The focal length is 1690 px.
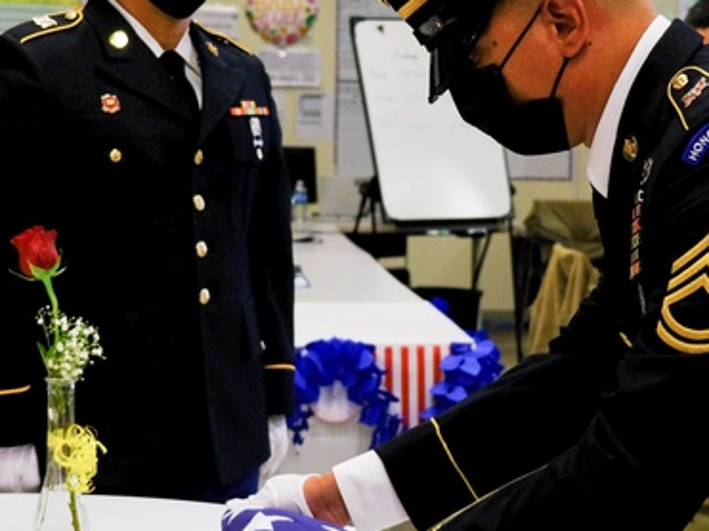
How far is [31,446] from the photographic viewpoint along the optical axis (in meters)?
2.53

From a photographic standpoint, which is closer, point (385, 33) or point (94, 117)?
point (94, 117)

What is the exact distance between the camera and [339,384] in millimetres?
3637

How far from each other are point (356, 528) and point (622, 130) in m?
0.61

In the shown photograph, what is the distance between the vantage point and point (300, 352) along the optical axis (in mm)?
3616

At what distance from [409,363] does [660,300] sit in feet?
7.66

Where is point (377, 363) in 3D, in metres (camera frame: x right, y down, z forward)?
(0.05, 0.21, 3.65)

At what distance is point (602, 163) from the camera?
1566 millimetres

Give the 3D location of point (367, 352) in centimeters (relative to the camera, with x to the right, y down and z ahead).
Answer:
(3, 19, 361)

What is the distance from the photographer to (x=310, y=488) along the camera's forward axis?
1.88 m

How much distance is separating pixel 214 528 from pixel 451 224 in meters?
5.46

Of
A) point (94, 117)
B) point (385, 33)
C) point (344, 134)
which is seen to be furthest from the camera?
point (344, 134)

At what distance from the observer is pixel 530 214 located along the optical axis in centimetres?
833

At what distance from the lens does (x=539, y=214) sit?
8.05m

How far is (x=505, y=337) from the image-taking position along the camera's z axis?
30.1ft

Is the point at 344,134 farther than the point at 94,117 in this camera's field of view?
Yes

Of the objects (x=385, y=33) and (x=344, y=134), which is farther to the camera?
(x=344, y=134)

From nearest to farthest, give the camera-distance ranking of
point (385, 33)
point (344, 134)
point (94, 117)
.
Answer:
point (94, 117), point (385, 33), point (344, 134)

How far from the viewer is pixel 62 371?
1.88 m

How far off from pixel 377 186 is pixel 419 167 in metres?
0.21

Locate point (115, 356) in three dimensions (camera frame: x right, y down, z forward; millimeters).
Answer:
(-354, 136, 2533)

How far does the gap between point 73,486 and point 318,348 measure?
5.71 feet

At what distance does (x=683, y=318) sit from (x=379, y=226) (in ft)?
22.9
